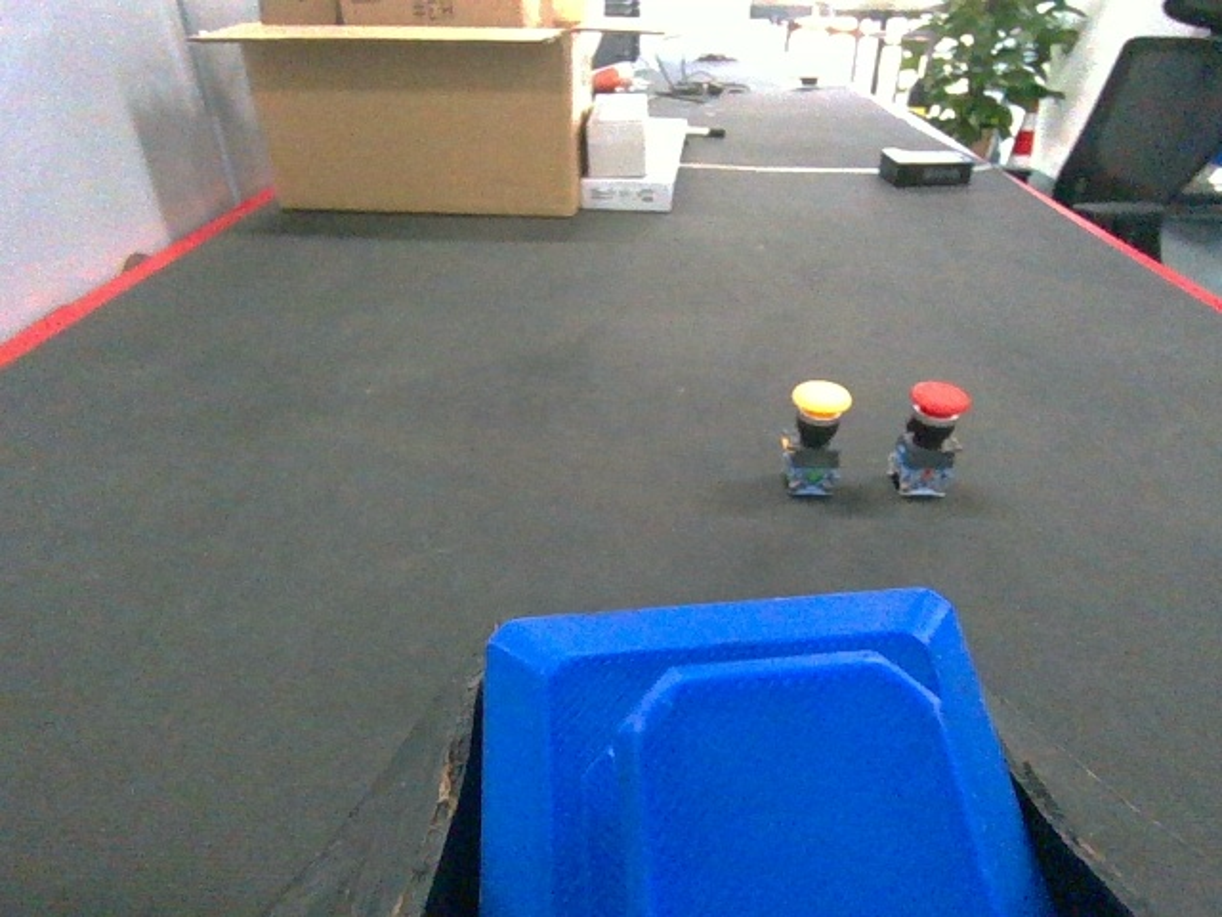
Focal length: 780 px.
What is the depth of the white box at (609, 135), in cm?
116.3
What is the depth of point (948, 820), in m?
0.068
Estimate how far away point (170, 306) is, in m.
0.883
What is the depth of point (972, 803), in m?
0.071
